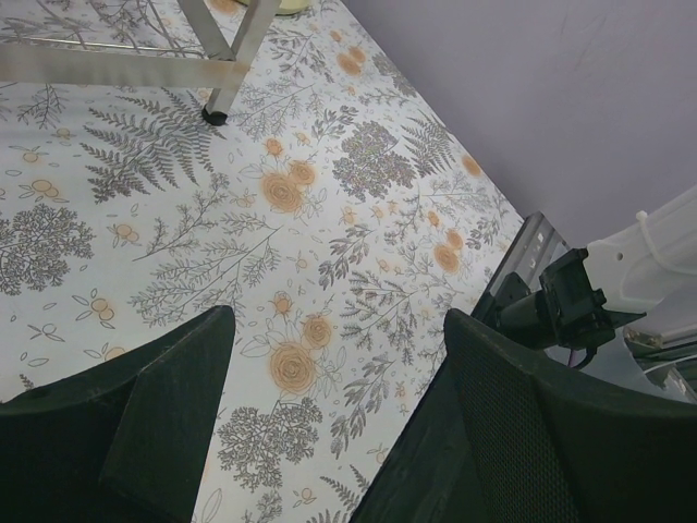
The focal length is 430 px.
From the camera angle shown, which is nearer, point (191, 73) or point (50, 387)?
point (50, 387)

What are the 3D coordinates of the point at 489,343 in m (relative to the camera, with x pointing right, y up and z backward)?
(0.037, -0.019, -0.106)

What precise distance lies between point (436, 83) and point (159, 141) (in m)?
0.49

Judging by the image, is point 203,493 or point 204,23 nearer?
point 203,493

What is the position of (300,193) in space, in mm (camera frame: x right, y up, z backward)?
(-40, 72, -430)

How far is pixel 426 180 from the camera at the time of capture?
569 mm

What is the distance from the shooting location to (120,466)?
0.08 m

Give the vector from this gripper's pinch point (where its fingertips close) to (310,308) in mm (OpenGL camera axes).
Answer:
(-24, -20, -225)

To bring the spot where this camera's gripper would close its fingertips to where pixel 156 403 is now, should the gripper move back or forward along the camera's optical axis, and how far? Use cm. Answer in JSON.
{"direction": "back", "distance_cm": 5.9}

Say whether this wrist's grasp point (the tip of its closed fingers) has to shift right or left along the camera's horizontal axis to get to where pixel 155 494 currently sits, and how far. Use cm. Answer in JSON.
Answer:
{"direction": "left", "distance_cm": 3.8}

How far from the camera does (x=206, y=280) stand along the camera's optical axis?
13.06 inches

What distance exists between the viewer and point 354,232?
0.45 metres

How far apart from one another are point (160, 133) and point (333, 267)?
0.638 feet

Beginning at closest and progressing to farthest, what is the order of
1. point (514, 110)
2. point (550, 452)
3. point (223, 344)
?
1. point (550, 452)
2. point (223, 344)
3. point (514, 110)

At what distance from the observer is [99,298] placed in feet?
0.93

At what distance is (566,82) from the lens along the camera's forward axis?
1.945 ft

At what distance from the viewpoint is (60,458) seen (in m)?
0.06

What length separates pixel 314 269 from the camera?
396 mm

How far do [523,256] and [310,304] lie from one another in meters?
0.39

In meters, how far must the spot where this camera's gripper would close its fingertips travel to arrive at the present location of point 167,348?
0.06

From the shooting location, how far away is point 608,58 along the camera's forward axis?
21.84 inches

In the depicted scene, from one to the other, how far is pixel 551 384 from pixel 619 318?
0.38 meters

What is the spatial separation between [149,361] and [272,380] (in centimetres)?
24.0

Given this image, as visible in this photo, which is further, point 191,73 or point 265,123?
point 265,123

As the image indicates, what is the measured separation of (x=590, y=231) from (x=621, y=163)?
116mm

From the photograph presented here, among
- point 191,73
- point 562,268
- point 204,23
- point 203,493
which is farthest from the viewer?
point 562,268

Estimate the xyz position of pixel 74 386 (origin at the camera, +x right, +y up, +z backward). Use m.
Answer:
(-0.050, -0.023, -0.079)
